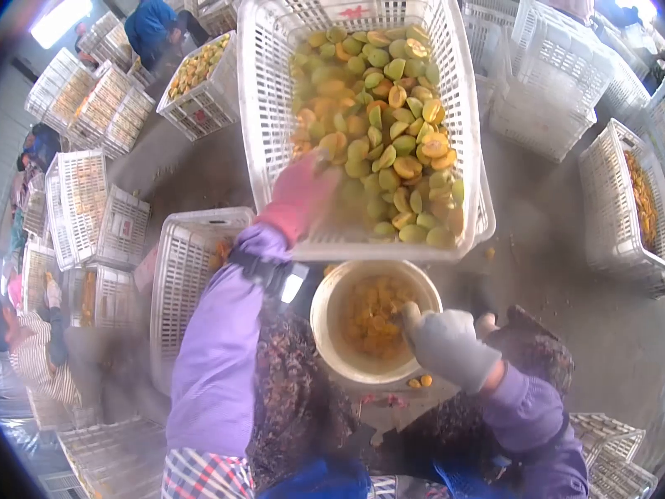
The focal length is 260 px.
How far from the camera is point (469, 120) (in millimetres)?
301

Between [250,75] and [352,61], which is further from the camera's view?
[352,61]

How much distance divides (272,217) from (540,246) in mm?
842

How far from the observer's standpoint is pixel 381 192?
1.540ft

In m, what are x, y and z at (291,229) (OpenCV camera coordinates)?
(-0.051, -0.024, 0.316)

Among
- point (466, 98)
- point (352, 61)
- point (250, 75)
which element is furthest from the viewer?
point (352, 61)

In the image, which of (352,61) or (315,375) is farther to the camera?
(352,61)

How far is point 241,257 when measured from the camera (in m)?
0.284

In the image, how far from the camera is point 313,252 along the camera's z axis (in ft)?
1.459

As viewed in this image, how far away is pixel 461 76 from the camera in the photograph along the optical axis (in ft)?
0.908

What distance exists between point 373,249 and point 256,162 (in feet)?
0.806

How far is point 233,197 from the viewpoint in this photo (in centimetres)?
92.6

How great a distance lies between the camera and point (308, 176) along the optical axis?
35.4 cm

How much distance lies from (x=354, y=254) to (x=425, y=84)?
0.382 meters

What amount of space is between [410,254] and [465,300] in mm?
359

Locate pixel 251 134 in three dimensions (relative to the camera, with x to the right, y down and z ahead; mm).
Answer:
(-138, -193, 384)

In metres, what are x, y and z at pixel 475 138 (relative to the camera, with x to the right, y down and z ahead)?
(0.205, -0.164, 0.303)

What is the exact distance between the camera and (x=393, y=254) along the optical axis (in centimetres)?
41.8

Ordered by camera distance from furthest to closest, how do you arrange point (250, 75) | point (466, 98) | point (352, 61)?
point (352, 61)
point (250, 75)
point (466, 98)

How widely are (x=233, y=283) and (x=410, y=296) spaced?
18.63 inches

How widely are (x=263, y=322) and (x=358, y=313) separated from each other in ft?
1.303

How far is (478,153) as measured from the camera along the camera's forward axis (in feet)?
1.018
